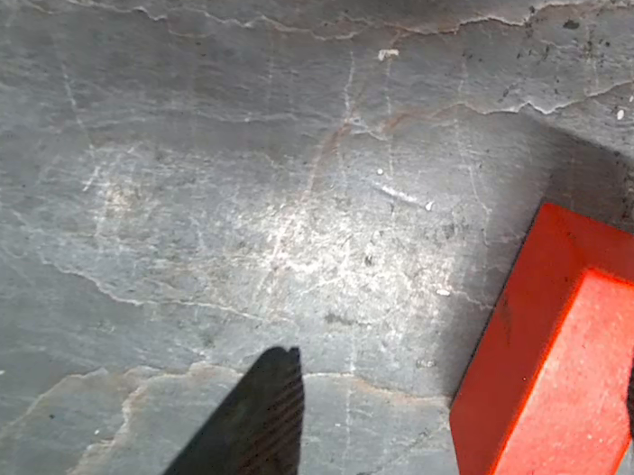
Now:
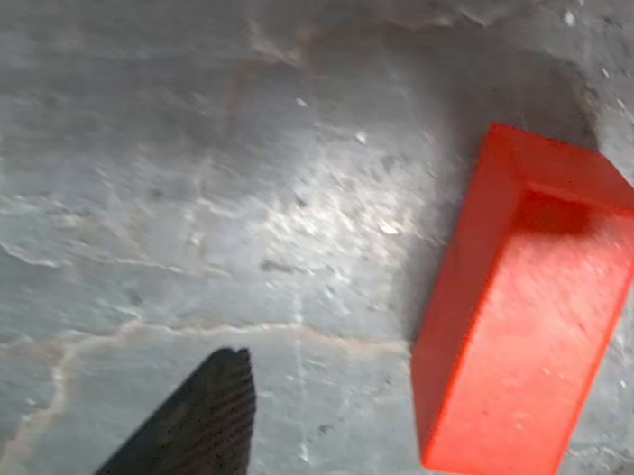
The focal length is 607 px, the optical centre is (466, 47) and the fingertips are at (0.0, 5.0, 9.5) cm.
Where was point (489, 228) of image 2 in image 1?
[543, 299]
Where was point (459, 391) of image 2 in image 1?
[510, 450]
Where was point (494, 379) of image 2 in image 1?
[543, 441]
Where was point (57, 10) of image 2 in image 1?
[178, 73]
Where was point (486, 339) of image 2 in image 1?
[539, 403]
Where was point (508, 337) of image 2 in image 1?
[558, 403]
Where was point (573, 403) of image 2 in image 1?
[608, 468]
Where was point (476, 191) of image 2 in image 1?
[525, 262]
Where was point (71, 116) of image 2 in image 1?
[175, 169]
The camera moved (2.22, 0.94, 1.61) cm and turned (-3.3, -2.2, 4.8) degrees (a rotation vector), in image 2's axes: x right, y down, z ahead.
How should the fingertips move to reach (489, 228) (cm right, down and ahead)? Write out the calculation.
In image 1: (543, 299)
Lens distortion: small
Without the rotation = (543, 299) rotated by (3.3, 2.2, -4.8) degrees = (584, 252)
Disparity in x = 584 - 489 = 95 px
Pixels from centre = 584 - 466 = 118 px
Depth = (focal length * move right - pixels from centre * move ahead) / disparity = (607 * 2.22 - 118 * 1.61) / 95 = (1347.54 - 189.98) / 95 = 1157.56 / 95 = 12.2 cm
Right of the camera ~ 0.5 cm
Down from the camera ~ 3.4 cm
From the fingertips = (right, down, depth) - fingertips = (0.5, 3.4, 12.2) - (0.0, 5.0, 9.5) = (0.5, -1.6, 2.7) cm
Between the fingers? no
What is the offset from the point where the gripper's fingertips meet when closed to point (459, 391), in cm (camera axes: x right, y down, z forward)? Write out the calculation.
In image 1: (510, 450)
Lens distortion: small
Without the rotation = (510, 450) rotated by (3.3, 2.2, -4.8) degrees = (563, 397)
Disparity in x = 563 - 459 = 104 px
Pixels from centre = 563 - 466 = 97 px
Depth = (focal length * move right - pixels from centre * move ahead) / disparity = (607 * 2.22 - 97 * 1.61) / 104 = (1347.54 - 156.17) / 104 = 1191.37 / 104 = 11.5 cm
Right of the camera ~ -0.1 cm
Down from the camera ~ 6.2 cm
From the fingertips = (right, down, depth) - fingertips = (-0.1, 6.2, 11.5) - (0.0, 5.0, 9.5) = (-0.1, 1.2, 2.0) cm
Between the fingers? maybe
